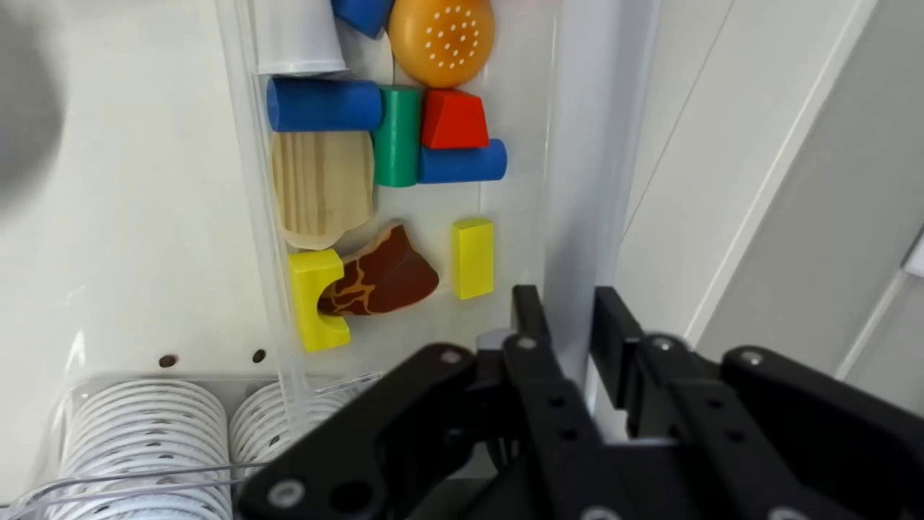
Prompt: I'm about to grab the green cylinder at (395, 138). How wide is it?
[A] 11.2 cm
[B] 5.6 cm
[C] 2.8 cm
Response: [C]

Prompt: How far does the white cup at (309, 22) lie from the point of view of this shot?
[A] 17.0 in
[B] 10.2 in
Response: [B]

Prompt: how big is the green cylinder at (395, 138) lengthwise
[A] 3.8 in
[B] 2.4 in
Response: [B]

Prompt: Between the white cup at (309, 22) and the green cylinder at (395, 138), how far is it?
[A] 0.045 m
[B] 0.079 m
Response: [B]

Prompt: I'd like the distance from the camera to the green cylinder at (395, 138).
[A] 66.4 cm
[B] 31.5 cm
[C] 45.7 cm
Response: [B]

